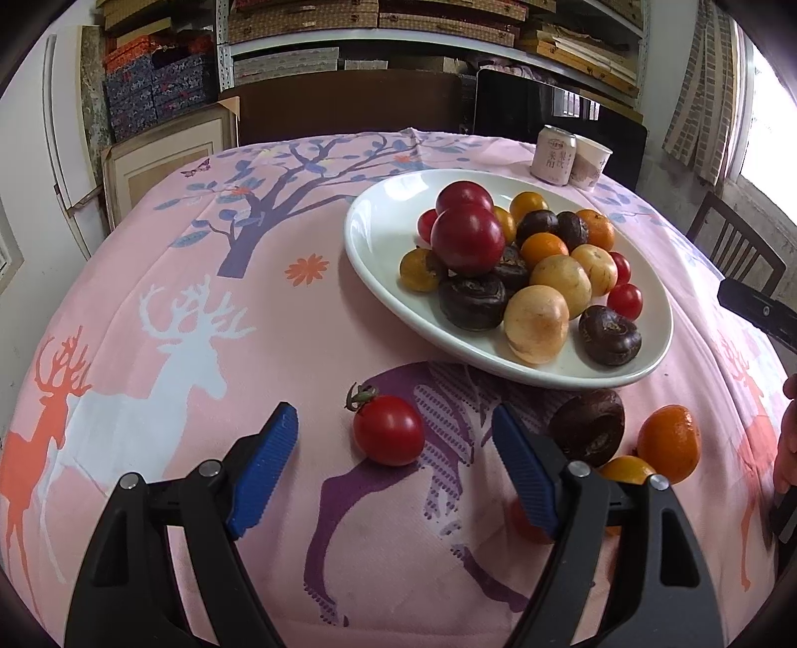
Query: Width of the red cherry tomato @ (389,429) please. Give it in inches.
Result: The red cherry tomato @ (389,429) has a width of 1.2 inches.
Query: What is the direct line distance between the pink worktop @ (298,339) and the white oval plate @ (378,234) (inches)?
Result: Taking depth into account, the pink worktop @ (298,339) and the white oval plate @ (378,234) are 3.9 inches apart.
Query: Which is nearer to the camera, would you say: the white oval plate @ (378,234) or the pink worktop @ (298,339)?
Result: Comparing how far the white oval plate @ (378,234) and the pink worktop @ (298,339) are from the camera, the nearer is the pink worktop.
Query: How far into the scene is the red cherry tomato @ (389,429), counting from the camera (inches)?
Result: The red cherry tomato @ (389,429) lies at roughly 4.5 inches from the camera.
